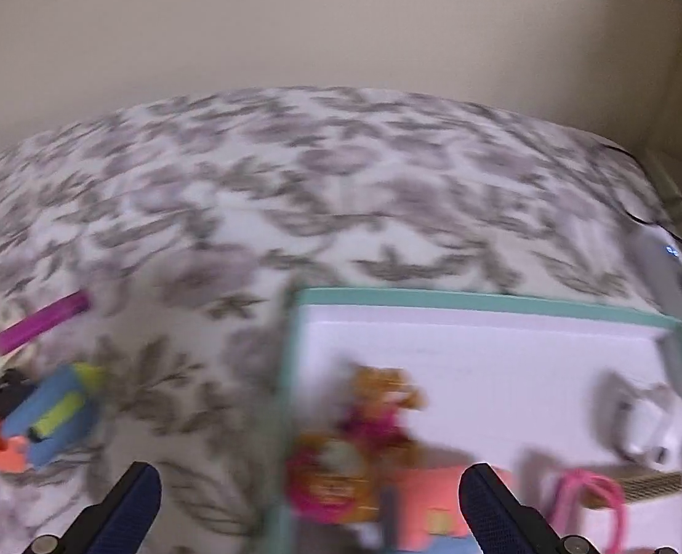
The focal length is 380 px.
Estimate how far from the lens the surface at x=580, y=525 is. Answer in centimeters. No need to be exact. 15 cm or so.
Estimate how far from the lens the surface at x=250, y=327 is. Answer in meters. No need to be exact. 0.22 m, roughly.
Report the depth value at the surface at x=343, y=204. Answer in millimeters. 288 mm.
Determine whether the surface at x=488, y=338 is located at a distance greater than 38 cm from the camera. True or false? false
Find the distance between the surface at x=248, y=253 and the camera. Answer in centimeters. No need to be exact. Estimated at 26 cm.
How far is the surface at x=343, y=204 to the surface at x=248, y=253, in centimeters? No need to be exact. Straight line: 8 cm.
